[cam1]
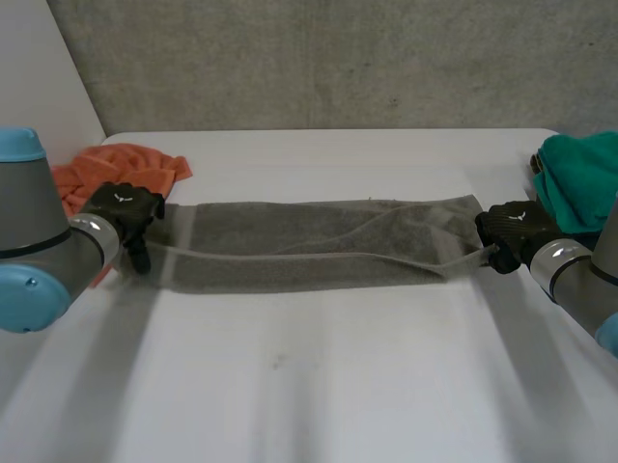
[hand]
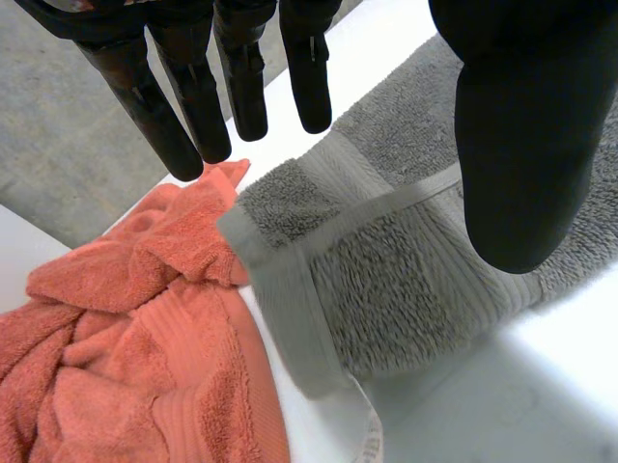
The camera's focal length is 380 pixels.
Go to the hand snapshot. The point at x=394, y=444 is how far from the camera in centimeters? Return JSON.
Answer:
{"estimate_cm": 15.8}
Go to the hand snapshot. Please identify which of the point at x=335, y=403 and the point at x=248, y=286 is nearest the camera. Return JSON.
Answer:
{"estimate": "point at x=335, y=403"}
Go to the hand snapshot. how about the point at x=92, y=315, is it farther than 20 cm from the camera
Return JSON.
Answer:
{"estimate": true}
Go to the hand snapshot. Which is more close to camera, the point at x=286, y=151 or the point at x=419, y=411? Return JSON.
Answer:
{"estimate": "point at x=419, y=411"}
